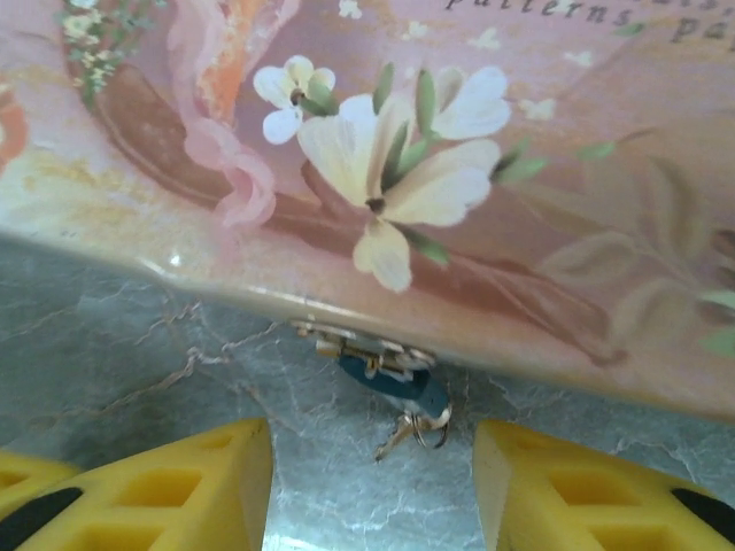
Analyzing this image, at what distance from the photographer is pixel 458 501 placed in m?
0.135

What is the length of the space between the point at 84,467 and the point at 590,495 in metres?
0.156

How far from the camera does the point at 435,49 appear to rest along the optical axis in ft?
0.202

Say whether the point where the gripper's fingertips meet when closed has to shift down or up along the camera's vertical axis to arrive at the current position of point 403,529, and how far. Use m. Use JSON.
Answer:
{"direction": "down", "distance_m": 0.043}

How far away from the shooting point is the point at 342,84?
0.206 ft

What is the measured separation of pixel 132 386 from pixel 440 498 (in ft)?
0.351

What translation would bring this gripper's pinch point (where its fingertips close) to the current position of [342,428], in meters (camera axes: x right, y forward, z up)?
(-0.010, 0.048, -0.014)

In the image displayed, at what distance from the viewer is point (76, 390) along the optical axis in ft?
0.501

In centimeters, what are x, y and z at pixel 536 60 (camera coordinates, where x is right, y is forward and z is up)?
(2.2, 6.0, 2.8)

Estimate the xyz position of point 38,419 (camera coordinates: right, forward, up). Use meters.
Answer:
(-0.115, 0.153, -0.051)

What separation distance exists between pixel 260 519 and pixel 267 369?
63mm

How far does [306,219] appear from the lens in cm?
6.1

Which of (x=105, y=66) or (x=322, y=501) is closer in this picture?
(x=105, y=66)

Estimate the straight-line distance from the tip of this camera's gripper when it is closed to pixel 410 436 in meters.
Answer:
0.049

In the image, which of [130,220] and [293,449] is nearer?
[130,220]

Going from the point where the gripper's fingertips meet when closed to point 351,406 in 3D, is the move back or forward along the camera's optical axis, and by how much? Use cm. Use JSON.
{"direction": "forward", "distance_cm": 4.8}

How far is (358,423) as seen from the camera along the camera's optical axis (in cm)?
14.1

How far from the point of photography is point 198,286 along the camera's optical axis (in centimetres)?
6.2

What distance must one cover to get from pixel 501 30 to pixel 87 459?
174mm

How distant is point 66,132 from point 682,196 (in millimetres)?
86

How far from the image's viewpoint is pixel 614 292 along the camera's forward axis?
2.18 inches

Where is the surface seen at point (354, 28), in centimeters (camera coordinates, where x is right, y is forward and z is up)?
(-0.3, 6.3, 3.5)

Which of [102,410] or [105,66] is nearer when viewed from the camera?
[105,66]

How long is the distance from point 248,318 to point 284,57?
0.328 feet

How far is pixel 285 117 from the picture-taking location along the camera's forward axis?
63mm
